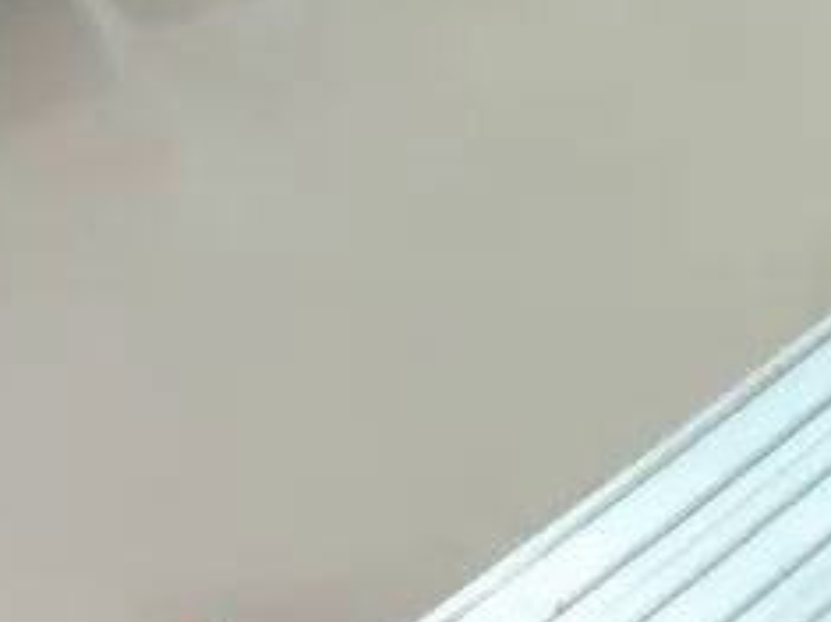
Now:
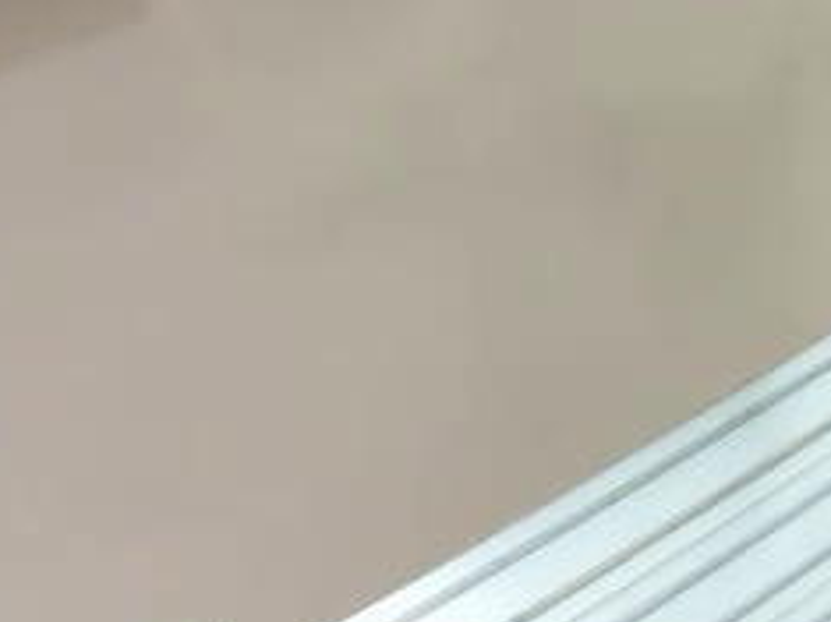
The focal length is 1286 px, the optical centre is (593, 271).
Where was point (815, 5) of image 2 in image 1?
out of view
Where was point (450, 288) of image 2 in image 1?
[441, 317]
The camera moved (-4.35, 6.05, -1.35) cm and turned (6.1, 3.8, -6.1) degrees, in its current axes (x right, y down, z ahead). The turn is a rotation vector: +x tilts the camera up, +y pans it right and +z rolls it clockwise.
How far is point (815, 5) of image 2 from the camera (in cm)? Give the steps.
Match in image 1: out of view, so can't triangulate
Depth by eye: about 64.3 cm
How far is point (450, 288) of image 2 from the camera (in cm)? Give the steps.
Match in image 1: (441, 317)
Lens distortion: small
With the camera's turn undone = (441, 317) rotated by (-6.1, -3.8, 6.1) degrees = (341, 435)
Parallax in y = 435 - 288 = 147 px
Pixels from centre = 435 - 271 = 164 px
Depth = (focal length * move down - pixels from centre * move ahead) / parallax = (1286 * 6.05 - 164 * (-1.35)) / 147 = (7780.3 - (-221.4)) / 147 = 8001.7 / 147 = 54.4 cm
